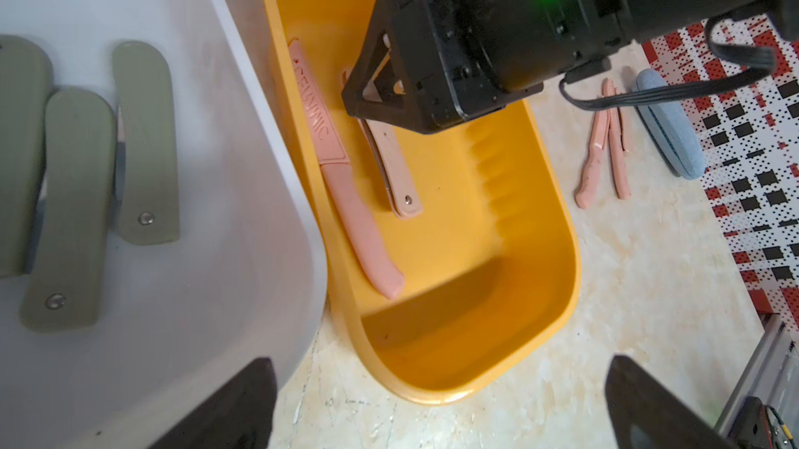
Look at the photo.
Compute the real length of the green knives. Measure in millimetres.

99mm

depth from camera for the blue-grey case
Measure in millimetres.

464mm

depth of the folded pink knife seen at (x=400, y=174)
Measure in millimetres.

229mm

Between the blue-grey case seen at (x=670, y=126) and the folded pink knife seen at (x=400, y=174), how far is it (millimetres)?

418mm

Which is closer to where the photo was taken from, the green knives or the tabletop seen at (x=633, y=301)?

the green knives

